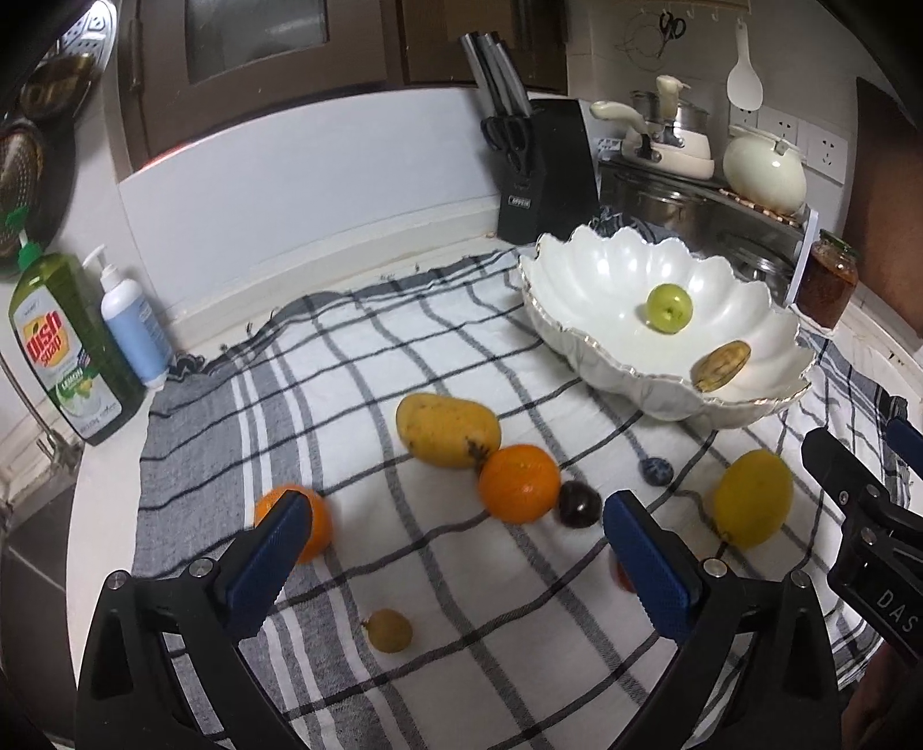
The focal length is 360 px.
1. Pulled directly away from the camera, would the black knife block at (555, 199) lead the way ahead of the yellow mango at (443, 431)?
yes
2. Suppose the black knife block at (555, 199) is moved to where the yellow lemon now sits. Which way does it go in the image, right or left?
right
3. If a cloth were dragged sideways across the view toward the left, which would be the final one it met, the yellow lemon or the yellow mango?
the yellow mango
4. Which is safer from a crop that removes the bottom part of the photo, the black knife block at (555, 199) or the yellow lemon?
the black knife block
